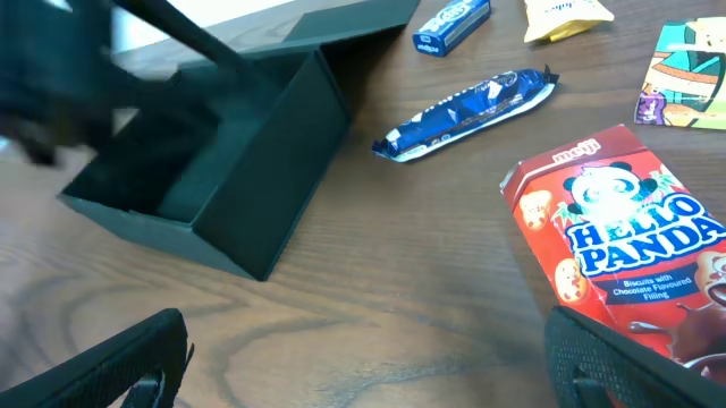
est. distance the spot at (153, 43) to the Hello Panda box at (619, 245) (cm) ... 94.3
distance camera to the Hello Panda box at (619, 245) (cm) ... 16.3
the spot at (608, 47) camera depth (cm) ... 29.6
camera range to the spot at (498, 79) (cm) ... 27.8
